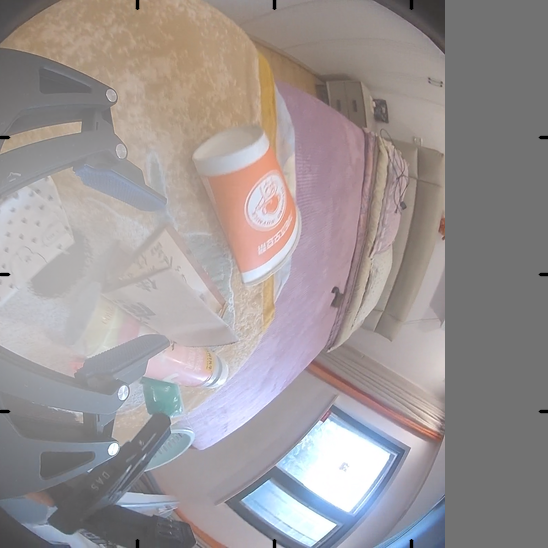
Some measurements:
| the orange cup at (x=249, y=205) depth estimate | 134 millimeters. |
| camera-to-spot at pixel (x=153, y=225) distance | 148 millimeters. |
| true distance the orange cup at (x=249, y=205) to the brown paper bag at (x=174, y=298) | 78 millimeters. |
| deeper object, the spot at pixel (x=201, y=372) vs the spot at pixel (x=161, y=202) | The spot at pixel (x=201, y=372). |
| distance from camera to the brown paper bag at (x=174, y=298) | 100 millimeters. |
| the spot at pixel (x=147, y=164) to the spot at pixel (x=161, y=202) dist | 48 millimeters. |
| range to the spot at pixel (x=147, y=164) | 127 millimeters. |
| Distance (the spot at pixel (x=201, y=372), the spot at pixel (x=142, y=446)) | 91 millimeters. |
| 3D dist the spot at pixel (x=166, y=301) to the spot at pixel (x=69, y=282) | 85 millimeters. |
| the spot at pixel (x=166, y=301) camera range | 102 millimeters. |
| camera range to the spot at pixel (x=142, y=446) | 123 millimeters. |
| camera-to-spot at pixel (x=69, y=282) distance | 126 millimeters. |
